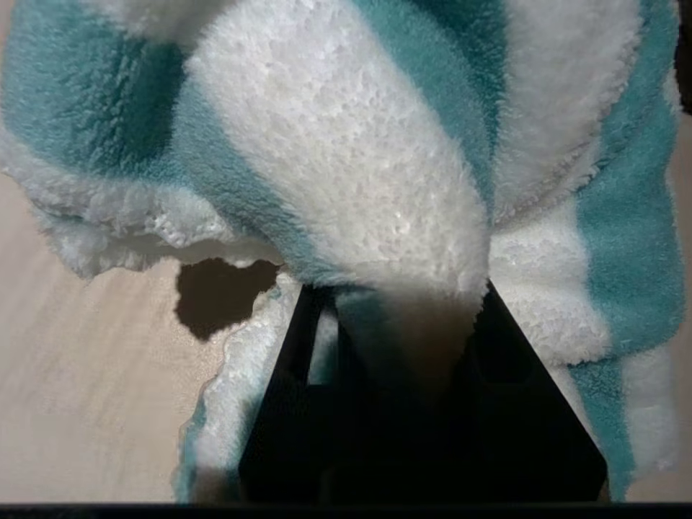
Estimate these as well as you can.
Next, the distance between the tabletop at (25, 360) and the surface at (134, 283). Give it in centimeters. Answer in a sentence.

Measured point to point, the tabletop at (25, 360) and the surface at (134, 283) are 5.1 cm apart.

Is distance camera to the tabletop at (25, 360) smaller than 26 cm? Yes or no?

Yes.

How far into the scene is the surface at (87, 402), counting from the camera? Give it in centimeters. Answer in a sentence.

The photo places the surface at (87, 402) at a depth of 18.5 cm.

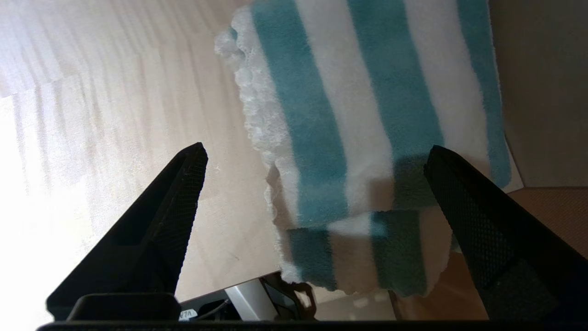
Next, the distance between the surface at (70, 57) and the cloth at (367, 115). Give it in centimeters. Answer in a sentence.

Measured point to point, the surface at (70, 57) and the cloth at (367, 115) are 24.6 cm apart.

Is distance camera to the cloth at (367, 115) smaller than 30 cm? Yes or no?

Yes.

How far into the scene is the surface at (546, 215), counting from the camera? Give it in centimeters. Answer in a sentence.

The photo places the surface at (546, 215) at a depth of 24.8 cm.

